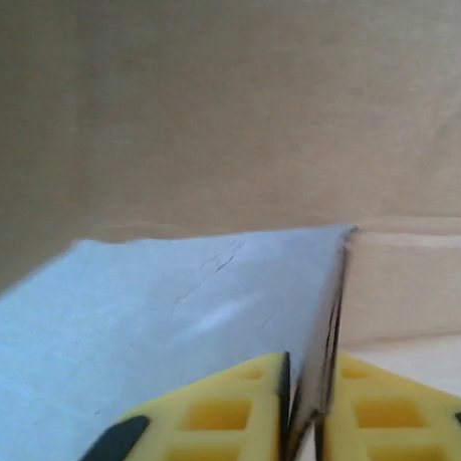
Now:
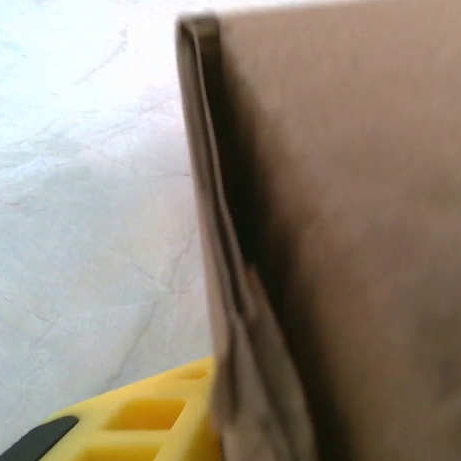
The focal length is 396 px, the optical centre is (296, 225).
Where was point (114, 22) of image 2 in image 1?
out of view
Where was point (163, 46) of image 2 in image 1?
out of view
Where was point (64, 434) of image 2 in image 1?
on the gripper
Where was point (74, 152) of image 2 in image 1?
out of view
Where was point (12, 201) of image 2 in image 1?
out of view
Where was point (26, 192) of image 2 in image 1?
out of view
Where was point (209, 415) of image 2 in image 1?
on the gripper
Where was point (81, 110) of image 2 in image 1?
out of view
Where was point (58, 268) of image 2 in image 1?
out of view
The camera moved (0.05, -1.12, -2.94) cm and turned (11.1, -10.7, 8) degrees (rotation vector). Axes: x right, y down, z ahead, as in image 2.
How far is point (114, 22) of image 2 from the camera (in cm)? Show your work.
Same point in image 1: out of view, so can't triangulate
Depth: about 27.9 cm
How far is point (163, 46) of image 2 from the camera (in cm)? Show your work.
Same point in image 1: out of view, so can't triangulate
Depth: about 27.0 cm
